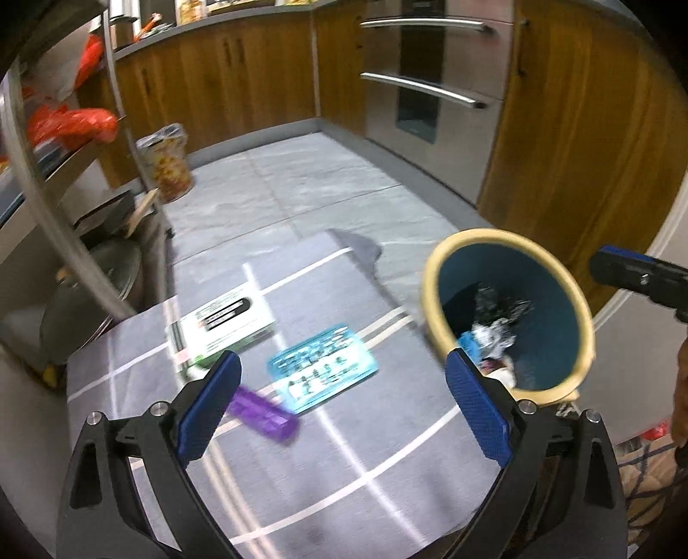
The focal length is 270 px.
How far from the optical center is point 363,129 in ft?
3.220

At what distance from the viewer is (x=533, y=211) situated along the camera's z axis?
0.481 meters

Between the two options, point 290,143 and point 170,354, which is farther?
point 290,143

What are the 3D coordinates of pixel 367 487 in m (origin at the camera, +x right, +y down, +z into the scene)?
(0.024, 0.182, 0.181)

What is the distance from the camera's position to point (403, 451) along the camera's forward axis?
202mm

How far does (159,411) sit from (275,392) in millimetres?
198

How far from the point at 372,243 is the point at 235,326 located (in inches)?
11.78

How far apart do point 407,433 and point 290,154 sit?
1249 mm

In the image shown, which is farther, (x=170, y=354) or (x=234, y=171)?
(x=234, y=171)

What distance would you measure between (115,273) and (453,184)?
869 millimetres

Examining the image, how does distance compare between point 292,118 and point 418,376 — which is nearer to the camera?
point 418,376

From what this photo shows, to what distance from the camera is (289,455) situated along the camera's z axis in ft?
0.670

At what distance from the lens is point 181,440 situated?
5.6 cm

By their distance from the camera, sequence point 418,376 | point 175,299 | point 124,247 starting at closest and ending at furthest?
point 418,376, point 175,299, point 124,247

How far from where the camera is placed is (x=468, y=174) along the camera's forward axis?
2.042 feet

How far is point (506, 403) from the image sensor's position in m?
0.067

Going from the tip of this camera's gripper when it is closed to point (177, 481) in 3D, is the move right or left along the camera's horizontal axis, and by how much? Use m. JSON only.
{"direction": "left", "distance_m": 0.037}

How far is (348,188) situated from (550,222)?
683 millimetres

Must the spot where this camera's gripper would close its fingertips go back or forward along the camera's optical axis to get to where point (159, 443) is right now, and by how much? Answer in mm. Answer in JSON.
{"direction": "back", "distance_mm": 82}

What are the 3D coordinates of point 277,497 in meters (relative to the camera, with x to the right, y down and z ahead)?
(-0.057, 0.195, 0.176)

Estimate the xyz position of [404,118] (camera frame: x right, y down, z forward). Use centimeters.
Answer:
(21.0, -54.1, 73.7)

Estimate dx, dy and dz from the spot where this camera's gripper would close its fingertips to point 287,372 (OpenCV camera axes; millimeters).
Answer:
(-54, 56, 122)

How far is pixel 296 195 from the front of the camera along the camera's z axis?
2.966 ft

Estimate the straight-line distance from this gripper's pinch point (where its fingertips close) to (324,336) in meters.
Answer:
0.153

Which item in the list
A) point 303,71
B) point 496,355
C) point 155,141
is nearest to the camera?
point 496,355

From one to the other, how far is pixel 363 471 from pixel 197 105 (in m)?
1.440

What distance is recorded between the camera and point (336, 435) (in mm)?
217
